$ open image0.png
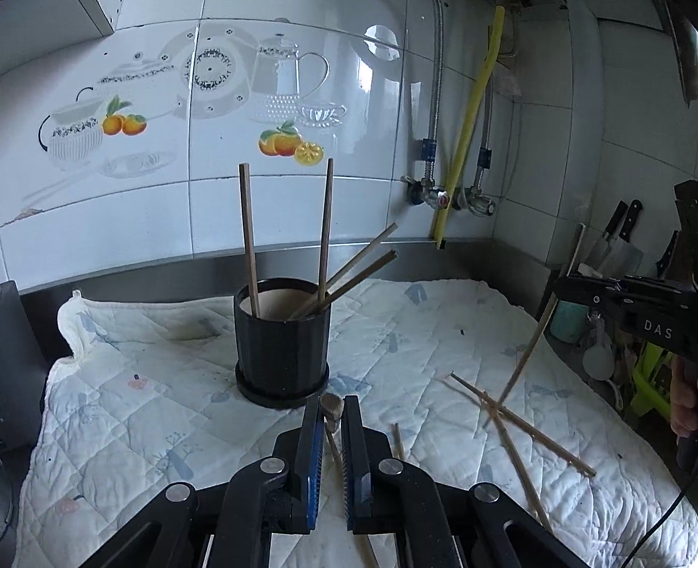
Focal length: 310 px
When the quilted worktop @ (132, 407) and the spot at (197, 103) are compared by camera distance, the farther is the spot at (197, 103).
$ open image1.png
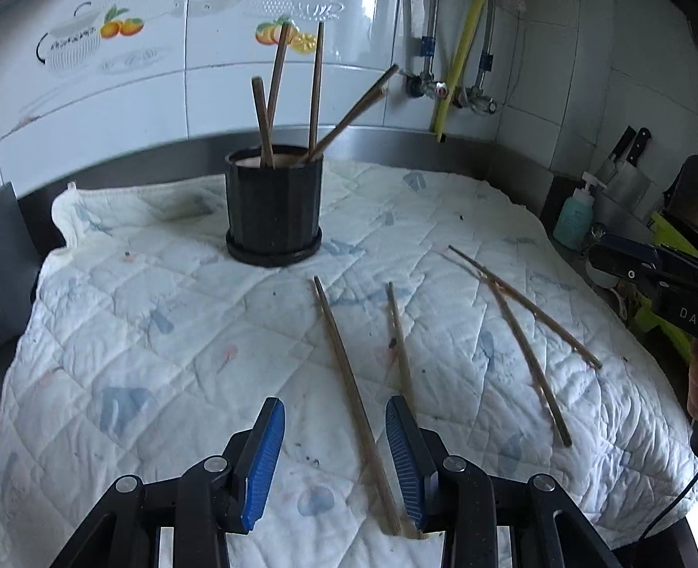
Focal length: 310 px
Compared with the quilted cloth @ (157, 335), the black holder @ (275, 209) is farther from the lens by 64 mm.
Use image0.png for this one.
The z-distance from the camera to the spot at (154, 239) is 379 mm.
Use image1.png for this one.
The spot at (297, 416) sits 193 mm from the camera.
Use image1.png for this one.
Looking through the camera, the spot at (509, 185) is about 633 mm away.
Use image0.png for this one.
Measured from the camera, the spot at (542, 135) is 537 mm away.
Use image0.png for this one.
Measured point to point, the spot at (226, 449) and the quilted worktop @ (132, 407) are 133 mm apart.
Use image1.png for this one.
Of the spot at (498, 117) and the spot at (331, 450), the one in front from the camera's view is the spot at (331, 450).
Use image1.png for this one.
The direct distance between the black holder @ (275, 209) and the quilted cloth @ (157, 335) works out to 163 mm.
